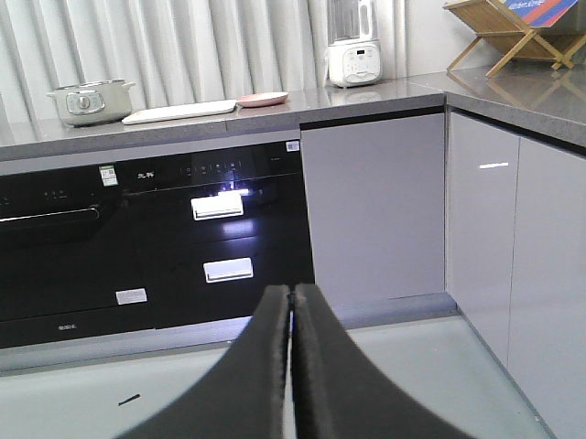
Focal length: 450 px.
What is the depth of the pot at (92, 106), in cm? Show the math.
True size ≈ 13.8 cm
Opposite edges: (90, 82), (95, 123)
Size in pixels = sqrt((95 - 90)^2 + (123 - 82)^2) = 41 px
Depth = focal length * true size / size in pixels = 450 * 13.8 / 41 = 151.5 cm
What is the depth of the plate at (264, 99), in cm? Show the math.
True size ≈ 17.4 cm
Opposite edges: (237, 103), (286, 96)
Size in pixels = sqrt((286 - 237)^2 + (103 - 96)^2) = 49 px
Depth = focal length * true size / size in pixels = 450 * 17.4 / 49 = 159.8 cm
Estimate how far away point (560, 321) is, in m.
0.947
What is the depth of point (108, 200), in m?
1.473
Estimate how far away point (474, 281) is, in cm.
138.5
